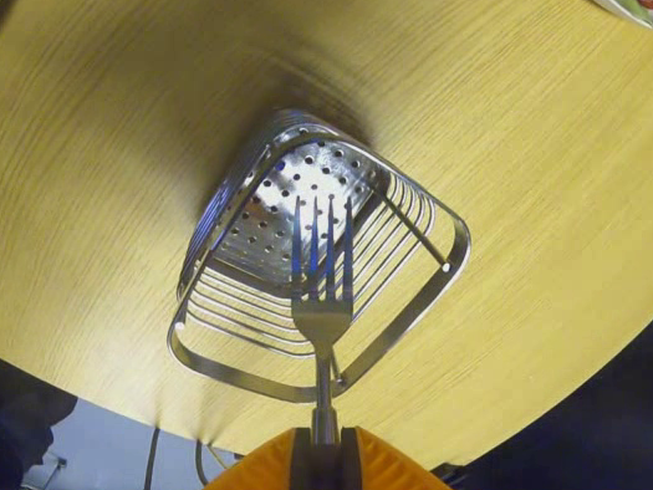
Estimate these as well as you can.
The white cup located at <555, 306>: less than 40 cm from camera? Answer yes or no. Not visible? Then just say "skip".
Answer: skip
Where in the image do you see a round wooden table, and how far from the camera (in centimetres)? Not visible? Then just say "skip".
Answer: <224, 11>, 16 cm
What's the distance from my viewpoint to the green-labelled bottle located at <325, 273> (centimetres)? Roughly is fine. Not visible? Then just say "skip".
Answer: skip
